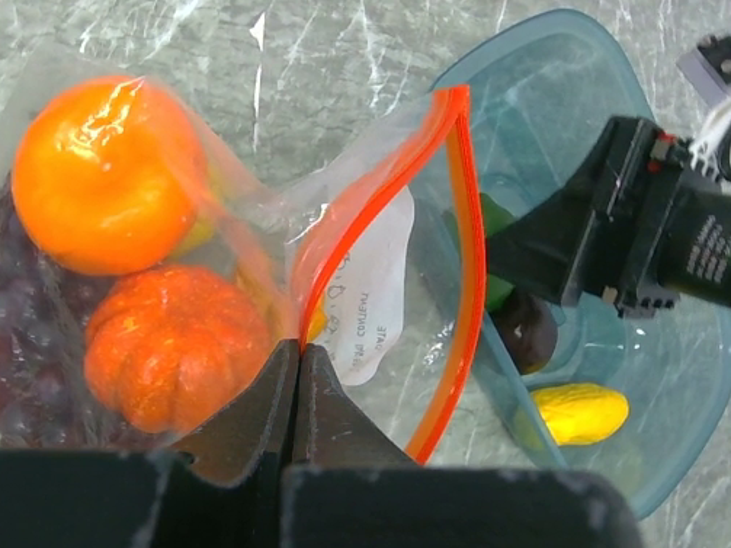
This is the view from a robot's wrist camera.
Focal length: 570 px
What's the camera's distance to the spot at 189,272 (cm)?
Looks like 25.6 centimetres.
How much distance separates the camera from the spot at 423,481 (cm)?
3.3 centimetres, roughly.
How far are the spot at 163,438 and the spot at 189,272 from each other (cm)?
They're about 7.4 centimetres apart.
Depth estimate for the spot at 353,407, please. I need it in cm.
It's roughly 9.9 centimetres from the lens.
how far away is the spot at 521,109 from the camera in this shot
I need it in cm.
49.2 centimetres.
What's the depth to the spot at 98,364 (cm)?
23.0 centimetres from the camera.
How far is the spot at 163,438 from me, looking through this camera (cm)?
About 23.4 centimetres from the camera.
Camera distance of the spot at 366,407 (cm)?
Depth: 40.3 centimetres.
